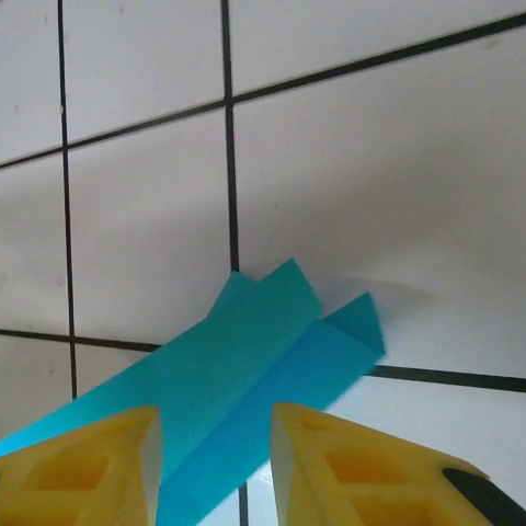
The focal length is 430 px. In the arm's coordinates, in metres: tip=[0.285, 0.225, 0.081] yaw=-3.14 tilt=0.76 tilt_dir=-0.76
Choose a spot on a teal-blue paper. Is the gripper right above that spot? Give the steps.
Teal-blue paper: pixel (340, 347)
Going straight down, the gripper lands at: (313, 377)
Error right in the image ≈ 0.007 m
Error up in the image ≈ 0.009 m
Image right, in the arm's axes = (cos(yaw), sin(yaw)) = (cos(-3.14), sin(-3.14)) = (-1.000, -0.002)
Image up, in the arm's axes = (-sin(yaw), cos(yaw)) = (0.002, -1.000)
Move = error right · image right + error up · image up = 0.007 · (-1.000, -0.002) + 0.009 · (0.002, -1.000) = (-0.007, -0.009) m
New position = tip + move = (0.285, 0.225) + (-0.007, -0.009) = (0.278, 0.216) m
Length of the move = √((-0.007)² + (-0.009)²) = 0.011 m
Lined up (within 0.02 m)? 0.011 < 0.02, so yes
